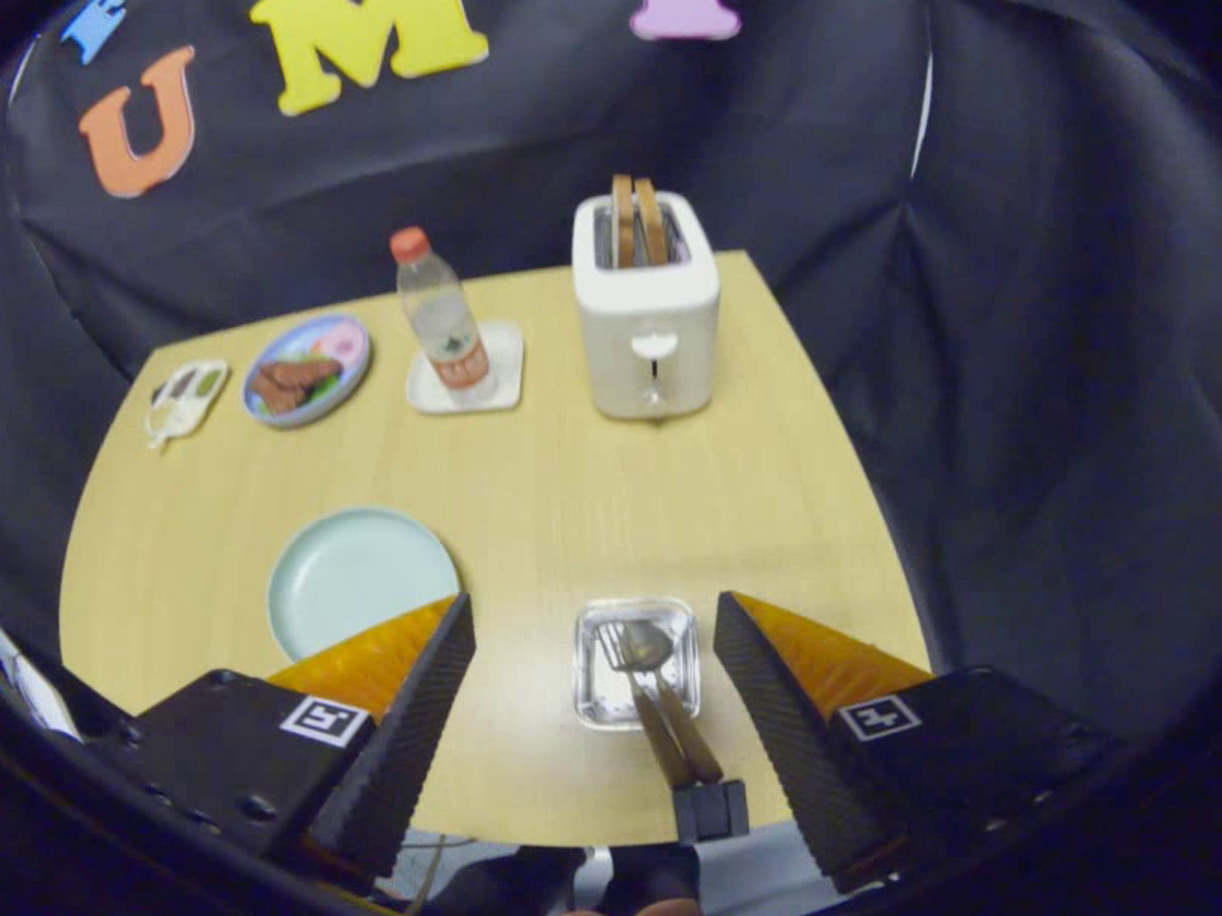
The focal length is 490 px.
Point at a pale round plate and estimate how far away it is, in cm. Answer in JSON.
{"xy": [366, 570], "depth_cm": 38.2}
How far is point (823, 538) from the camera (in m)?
0.378
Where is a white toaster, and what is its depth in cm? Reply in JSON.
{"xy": [648, 306], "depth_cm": 37.2}
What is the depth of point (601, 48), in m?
0.501
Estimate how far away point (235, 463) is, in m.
0.477
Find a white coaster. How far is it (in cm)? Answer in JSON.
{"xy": [501, 332], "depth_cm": 59.3}
